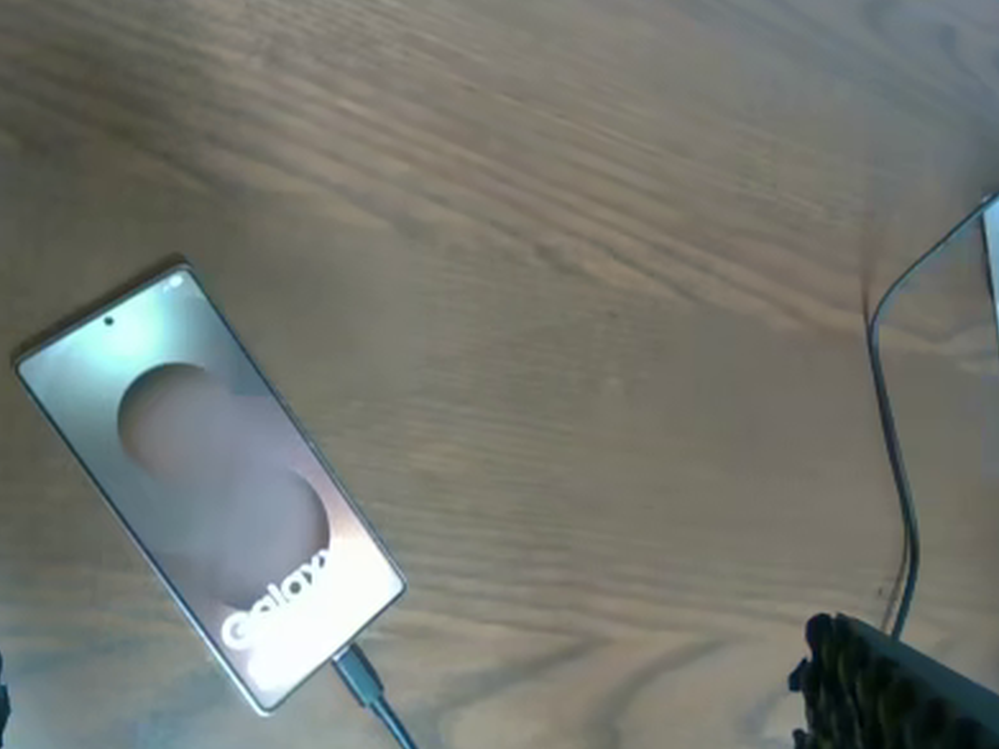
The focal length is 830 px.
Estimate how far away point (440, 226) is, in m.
0.40
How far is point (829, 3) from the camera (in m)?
0.59
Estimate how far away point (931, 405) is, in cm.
55.2
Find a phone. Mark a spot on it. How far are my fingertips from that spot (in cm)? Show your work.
Where the fingertips would meet: at (407, 660), depth ~ 9.5 cm
Phone: at (149, 389), depth ~ 32.1 cm
Forward = object depth - fingertip depth = 32.1 - 9.5 = 22.6 cm
Right of the fingertips ~ -10.2 cm
Down from the fingertips ~ -2.5 cm
Straight-line distance = sqrt(forward**2 + right**2 + down**2) = sqrt(22.6**2 + (-10.2)**2 + (-2.5)**2) = 24.9 cm
